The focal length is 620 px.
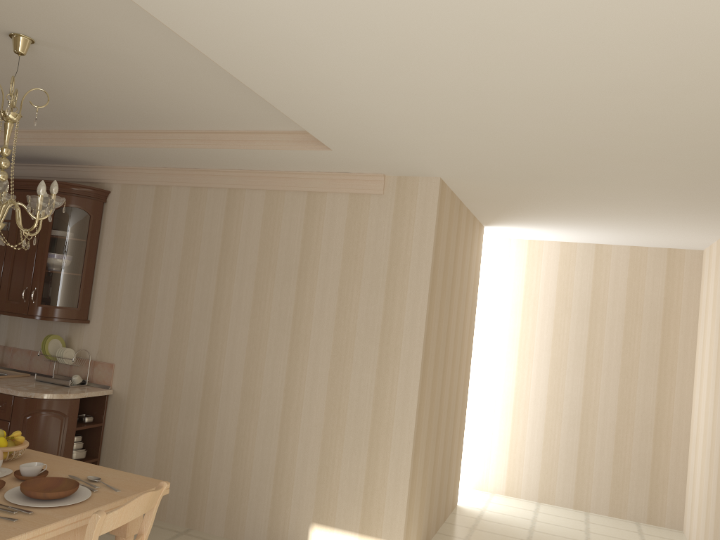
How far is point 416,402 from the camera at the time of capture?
12.6ft

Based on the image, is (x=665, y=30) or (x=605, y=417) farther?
(x=605, y=417)

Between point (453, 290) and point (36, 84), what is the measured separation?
2972 millimetres

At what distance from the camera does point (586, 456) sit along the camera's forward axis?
5.80m

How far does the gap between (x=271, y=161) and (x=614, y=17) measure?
2.60m

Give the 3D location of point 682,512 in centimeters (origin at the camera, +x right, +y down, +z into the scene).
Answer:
(284, 214, 550)

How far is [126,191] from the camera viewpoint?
4.75 metres

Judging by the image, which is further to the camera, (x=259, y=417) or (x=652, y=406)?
(x=652, y=406)

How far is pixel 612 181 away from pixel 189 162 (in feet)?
9.02

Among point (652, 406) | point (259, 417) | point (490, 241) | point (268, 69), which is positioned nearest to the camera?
point (268, 69)

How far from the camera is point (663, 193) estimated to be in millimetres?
3722

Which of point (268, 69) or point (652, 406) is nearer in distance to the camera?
point (268, 69)

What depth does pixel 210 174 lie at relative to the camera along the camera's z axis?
14.7 ft

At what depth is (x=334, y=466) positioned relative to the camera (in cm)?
397

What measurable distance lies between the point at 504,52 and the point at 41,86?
251 centimetres

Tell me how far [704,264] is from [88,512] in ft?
17.4

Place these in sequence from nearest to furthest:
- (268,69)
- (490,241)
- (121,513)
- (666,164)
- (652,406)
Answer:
(121,513), (268,69), (666,164), (652,406), (490,241)

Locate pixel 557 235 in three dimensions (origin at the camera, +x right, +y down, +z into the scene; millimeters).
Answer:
(1825, -314, 5748)

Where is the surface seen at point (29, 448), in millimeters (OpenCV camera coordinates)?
(-2180, 1174, 4109)

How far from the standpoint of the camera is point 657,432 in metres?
5.63

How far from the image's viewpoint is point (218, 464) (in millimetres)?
4250

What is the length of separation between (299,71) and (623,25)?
1.18 metres

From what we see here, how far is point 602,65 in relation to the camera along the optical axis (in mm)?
2071
